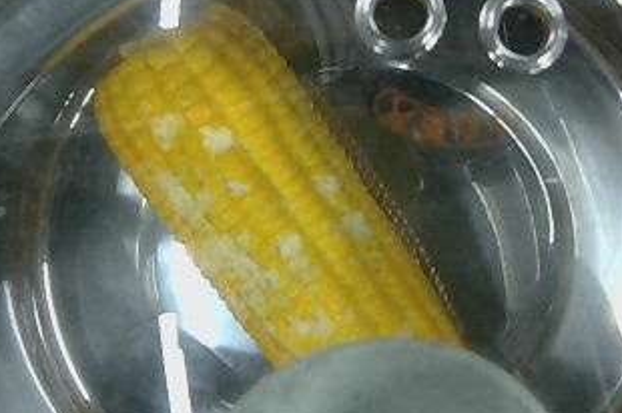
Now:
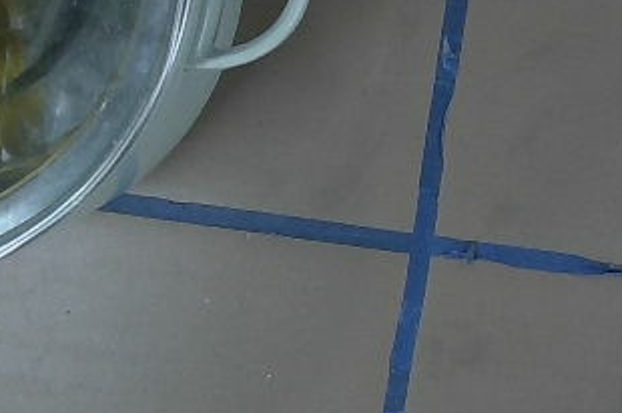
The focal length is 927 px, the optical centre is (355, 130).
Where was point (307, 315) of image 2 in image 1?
out of view
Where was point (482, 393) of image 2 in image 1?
out of view
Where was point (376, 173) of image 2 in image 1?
out of view
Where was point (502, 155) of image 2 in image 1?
out of view
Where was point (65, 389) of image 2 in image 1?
out of view
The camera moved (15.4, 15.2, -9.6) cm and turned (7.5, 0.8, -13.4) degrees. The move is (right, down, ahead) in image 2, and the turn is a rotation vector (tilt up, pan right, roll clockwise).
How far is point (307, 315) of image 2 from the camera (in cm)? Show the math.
Match in image 1: out of view, so can't triangulate
Estimated depth ~ 43.9 cm
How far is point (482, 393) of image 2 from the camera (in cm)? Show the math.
Match in image 1: out of view, so can't triangulate
Estimated depth ~ 44.4 cm
